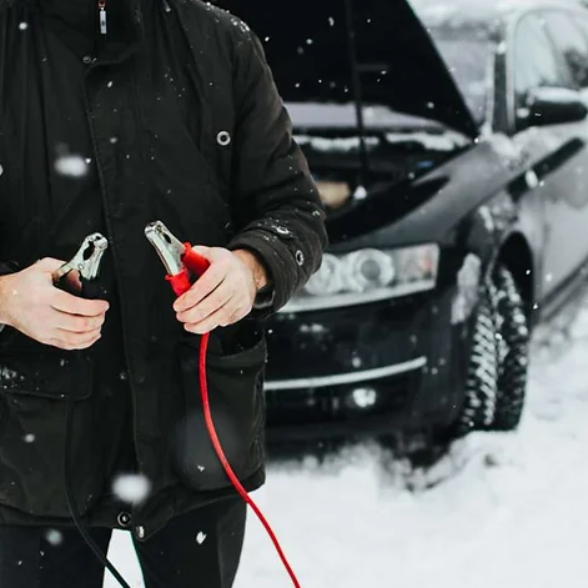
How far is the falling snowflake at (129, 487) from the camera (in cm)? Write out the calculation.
Opposite edges: (111, 488), (151, 488)
Real span ≈ 6.2 cm
Span in pixels = 151 - 111 = 40 px
Focal length ≈ 1060 px
Distance from the camera = focal length · real span / span in pixels = 1060 · 6.2 / 40 = 164.3 cm
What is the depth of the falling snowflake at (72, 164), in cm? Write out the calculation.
Opposite edges: (54, 166), (89, 166)
Real span ≈ 5.0 cm
Span in pixels = 89 - 54 = 35 px
Distance from the camera = focal length · real span / span in pixels = 1060 · 5.0 / 35 = 151.4 cm
